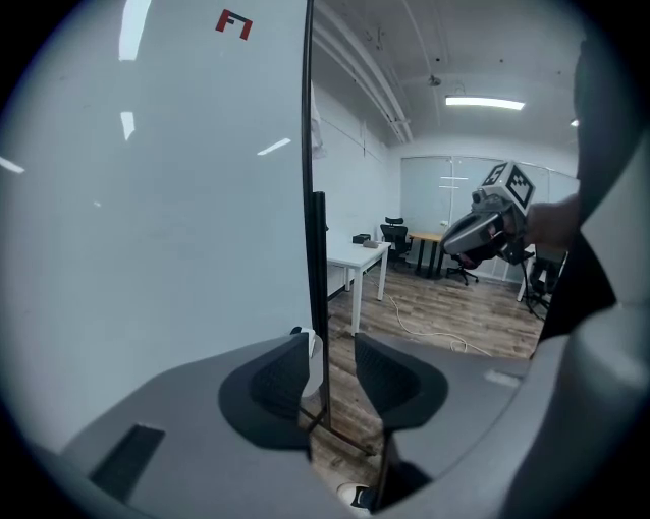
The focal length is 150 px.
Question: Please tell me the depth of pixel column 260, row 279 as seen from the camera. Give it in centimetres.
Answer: 18.6cm

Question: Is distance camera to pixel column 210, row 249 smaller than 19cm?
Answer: yes

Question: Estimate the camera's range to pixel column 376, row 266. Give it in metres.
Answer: 3.183m

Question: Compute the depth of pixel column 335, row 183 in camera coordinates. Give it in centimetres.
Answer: 173.2cm

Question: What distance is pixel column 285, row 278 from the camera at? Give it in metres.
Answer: 0.221m

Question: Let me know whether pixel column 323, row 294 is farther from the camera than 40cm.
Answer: no

